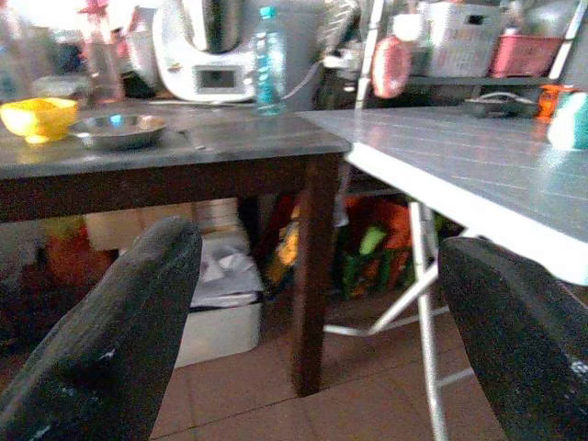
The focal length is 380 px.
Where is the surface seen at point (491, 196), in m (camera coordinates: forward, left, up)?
(0.461, -0.246, 0.029)

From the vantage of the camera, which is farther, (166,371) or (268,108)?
(268,108)

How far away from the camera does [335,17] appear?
1.065m

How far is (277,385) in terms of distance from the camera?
1019 millimetres

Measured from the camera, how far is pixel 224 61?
0.943 metres

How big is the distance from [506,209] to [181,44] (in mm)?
851

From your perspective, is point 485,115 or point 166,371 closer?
point 166,371

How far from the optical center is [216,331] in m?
1.039

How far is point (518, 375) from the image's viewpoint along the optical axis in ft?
0.226

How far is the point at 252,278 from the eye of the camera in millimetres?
1033

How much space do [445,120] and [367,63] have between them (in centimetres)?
24.9

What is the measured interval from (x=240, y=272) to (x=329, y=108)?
58.4cm

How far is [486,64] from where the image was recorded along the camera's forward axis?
1097 millimetres

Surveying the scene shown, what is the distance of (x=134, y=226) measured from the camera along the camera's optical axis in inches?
41.13

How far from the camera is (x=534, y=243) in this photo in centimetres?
38.2

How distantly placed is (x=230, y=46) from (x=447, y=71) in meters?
0.615

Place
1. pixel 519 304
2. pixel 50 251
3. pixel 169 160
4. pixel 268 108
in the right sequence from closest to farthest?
pixel 519 304 → pixel 169 160 → pixel 268 108 → pixel 50 251

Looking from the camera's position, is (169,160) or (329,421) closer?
(169,160)

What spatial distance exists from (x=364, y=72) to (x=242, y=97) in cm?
32.9

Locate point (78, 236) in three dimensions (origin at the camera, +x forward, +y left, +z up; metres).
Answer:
(1.042, 0.617, -0.048)

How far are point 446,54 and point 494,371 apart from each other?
1.132 metres

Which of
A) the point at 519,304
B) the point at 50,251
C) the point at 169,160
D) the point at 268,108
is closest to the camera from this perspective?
the point at 519,304

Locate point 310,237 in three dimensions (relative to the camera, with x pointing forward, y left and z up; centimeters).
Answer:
(75.6, -2.8, -3.7)
